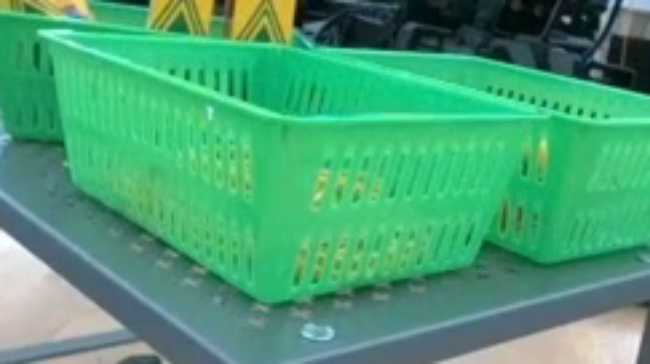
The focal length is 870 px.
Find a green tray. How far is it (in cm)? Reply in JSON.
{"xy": [308, 167], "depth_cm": 22.4}
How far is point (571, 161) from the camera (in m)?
0.296
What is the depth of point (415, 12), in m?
0.680
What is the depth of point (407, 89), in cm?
32.4
